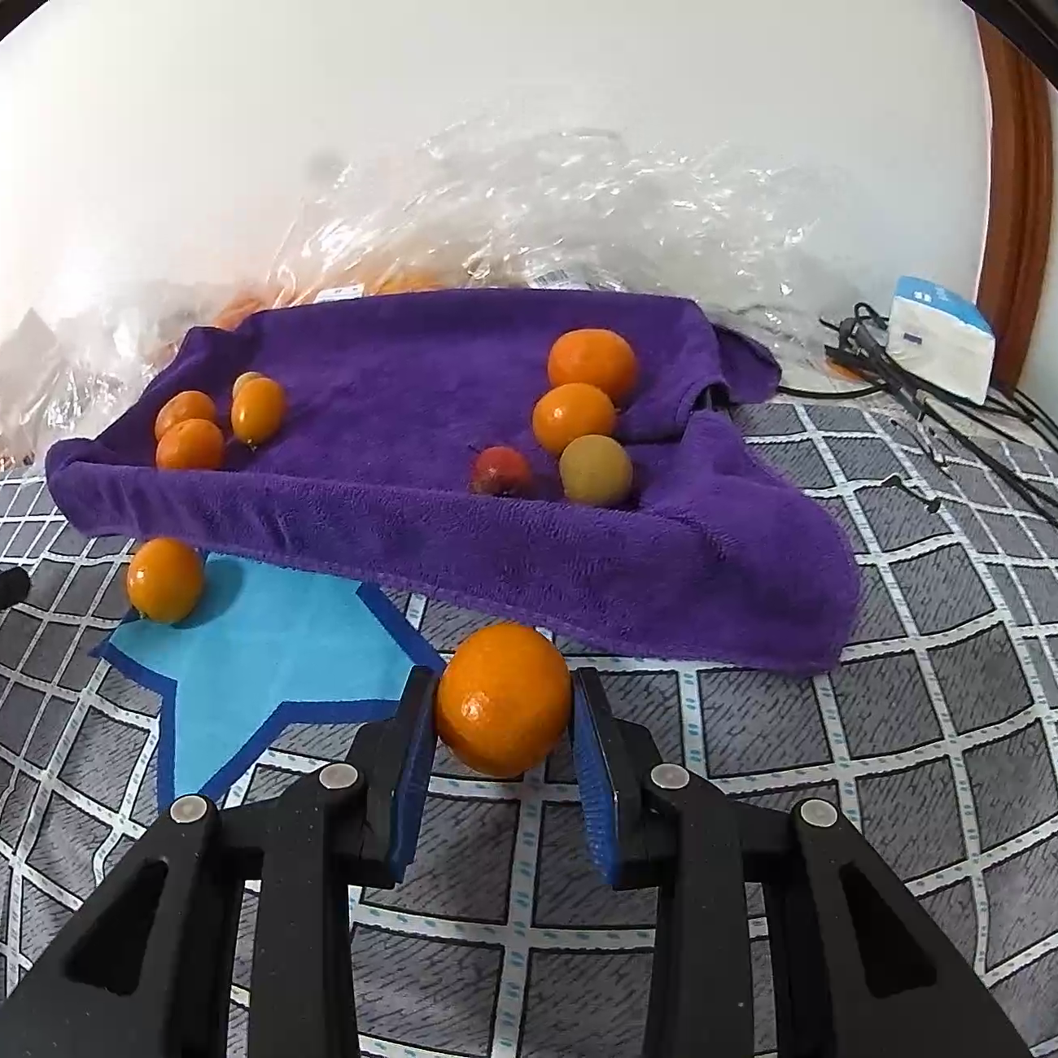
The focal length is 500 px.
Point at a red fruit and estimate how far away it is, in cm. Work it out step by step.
Position in the image: (500, 472)
Endpoints: (472, 470), (531, 470)
Apparent size = 531 − 472 = 59 px
True size ≈ 2.1 cm
Depth = focal length × true size / apparent size = 500 × 2.1 / 59 = 17.8 cm
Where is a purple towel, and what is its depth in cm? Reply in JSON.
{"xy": [722, 563], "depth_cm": 12.3}
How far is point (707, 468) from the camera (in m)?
0.143
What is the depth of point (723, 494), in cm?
12.8
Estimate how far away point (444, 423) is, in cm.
23.1
